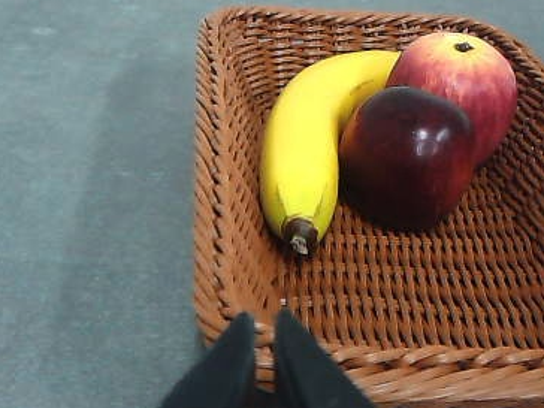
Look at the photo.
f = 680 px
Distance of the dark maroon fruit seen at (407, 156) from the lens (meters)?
0.306 m
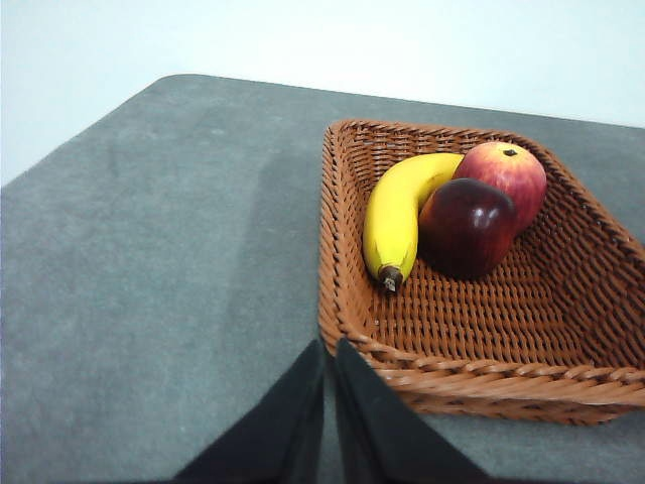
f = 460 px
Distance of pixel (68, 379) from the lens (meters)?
0.241 m
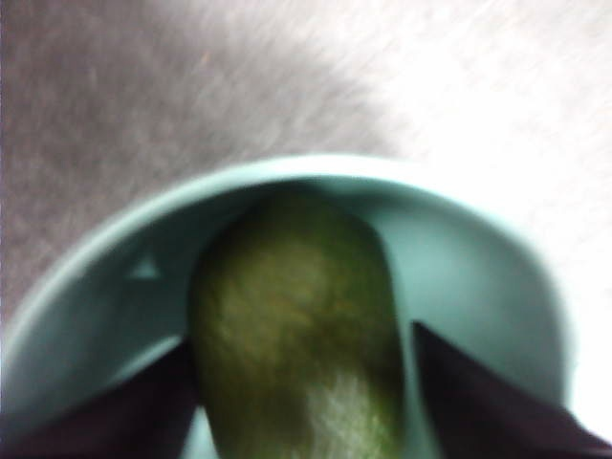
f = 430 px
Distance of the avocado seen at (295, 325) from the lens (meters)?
0.089 m
